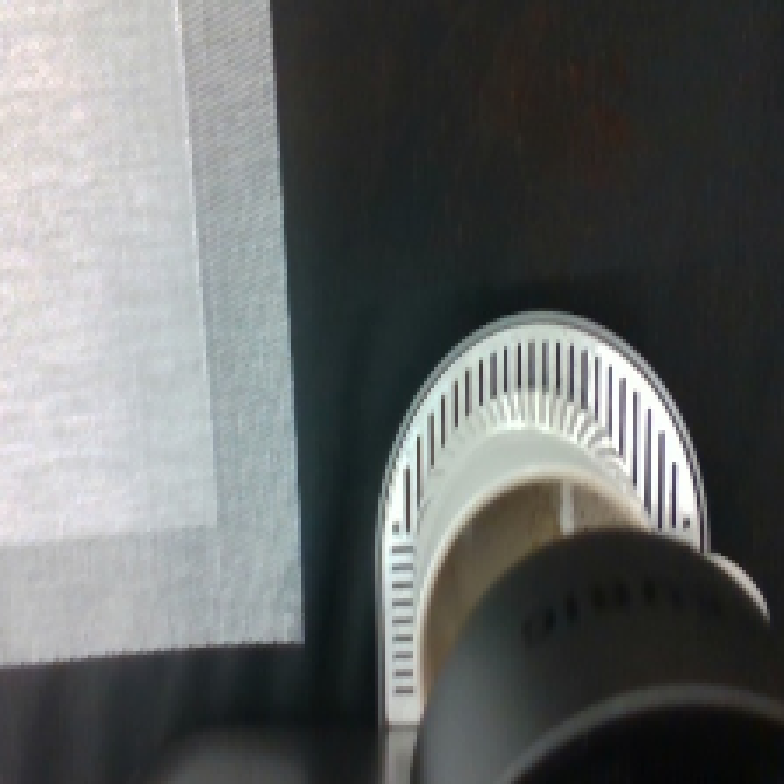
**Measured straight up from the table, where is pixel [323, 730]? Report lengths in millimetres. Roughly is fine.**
It's 17 millimetres up.

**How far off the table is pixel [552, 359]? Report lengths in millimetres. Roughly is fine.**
Its height is 24 millimetres.

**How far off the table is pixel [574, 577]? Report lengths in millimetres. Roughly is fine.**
Its height is 219 millimetres.

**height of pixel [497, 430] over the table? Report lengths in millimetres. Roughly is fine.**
It's 42 millimetres up.

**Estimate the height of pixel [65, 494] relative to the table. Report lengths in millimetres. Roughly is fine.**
Its height is 0 millimetres.

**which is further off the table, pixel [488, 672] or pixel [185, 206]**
It's pixel [488, 672].

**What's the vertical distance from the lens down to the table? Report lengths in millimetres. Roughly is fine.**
It's 406 millimetres up.

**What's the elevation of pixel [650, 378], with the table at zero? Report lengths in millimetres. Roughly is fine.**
Its height is 21 millimetres.

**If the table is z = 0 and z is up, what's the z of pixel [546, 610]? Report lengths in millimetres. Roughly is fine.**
Its height is 224 millimetres.

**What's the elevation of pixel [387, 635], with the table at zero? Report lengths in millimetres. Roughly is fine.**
It's 18 millimetres up.

